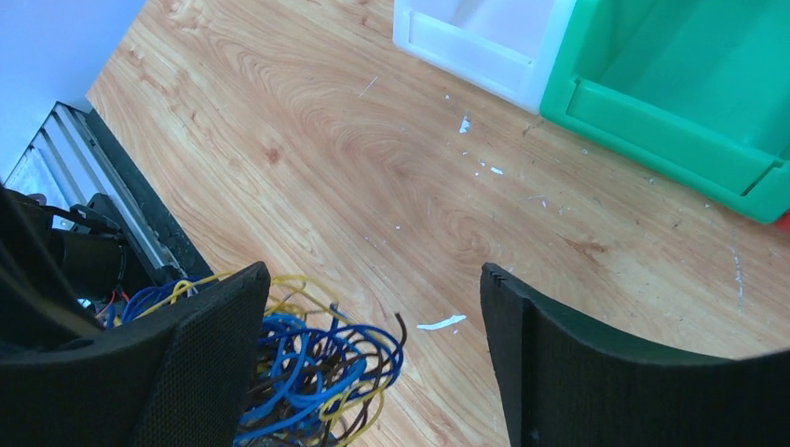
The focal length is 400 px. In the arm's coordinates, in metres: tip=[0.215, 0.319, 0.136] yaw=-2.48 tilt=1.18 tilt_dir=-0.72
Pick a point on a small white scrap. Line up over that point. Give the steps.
Small white scrap: at (456, 318)
Going straight down, the gripper lands at: (463, 299)
Offset right in the image: about -0.006 m
Offset up in the image: about -0.012 m
Image right, in the arm's axes = (cos(yaw), sin(yaw)) = (cos(-2.48), sin(-2.48)) = (-0.789, -0.614)
Image up, in the arm's axes = (-sin(yaw), cos(yaw)) = (0.614, -0.789)
Move = offset right * image right + offset up * image up = -0.006 * (-0.789, -0.614) + (-0.012) * (0.614, -0.789) = (-0.003, 0.013) m
Goal = tip + move = (0.215, 0.319) + (-0.003, 0.013) = (0.212, 0.332) m
Length of the move = sqrt((-0.003)^2 + 0.013^2) = 0.013 m
Lined up to begin with (within 0.02 m)? 0.013 < 0.02, so yes
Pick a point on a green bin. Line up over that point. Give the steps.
Green bin: at (667, 88)
Going straight down, the gripper lands at: (463, 299)
Offset right in the image: about 0.129 m
Offset up in the image: about 0.115 m
Image right, in the arm's axes = (cos(yaw), sin(yaw)) = (cos(-2.48), sin(-2.48)) = (-0.789, -0.614)
Image up, in the arm's axes = (-sin(yaw), cos(yaw)) = (0.614, -0.789)
Move = offset right * image right + offset up * image up = 0.129 * (-0.789, -0.614) + 0.115 * (0.614, -0.789) = (-0.031, -0.170) m
Goal = tip + move = (0.215, 0.319) + (-0.031, -0.170) = (0.184, 0.149) m
Length of the move = sqrt((-0.031)^2 + (-0.170)^2) = 0.173 m
Lined up to begin with (within 0.02 m)? 0.173 >= 0.02, so no
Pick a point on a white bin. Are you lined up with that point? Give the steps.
White bin: at (497, 53)
Going straight down, the gripper lands at: (463, 299)
Offset right in the image: about 0.041 m
Offset up in the image: about 0.138 m
Image right, in the arm's axes = (cos(yaw), sin(yaw)) = (cos(-2.48), sin(-2.48)) = (-0.789, -0.614)
Image up, in the arm's axes = (-sin(yaw), cos(yaw)) = (0.614, -0.789)
Move = offset right * image right + offset up * image up = 0.041 * (-0.789, -0.614) + 0.138 * (0.614, -0.789) = (0.052, -0.134) m
Goal = tip + move = (0.215, 0.319) + (0.052, -0.134) = (0.267, 0.185) m
Length of the move = sqrt(0.052^2 + (-0.134)^2) = 0.144 m
Lined up (within 0.02 m)? 0.144 >= 0.02, so no
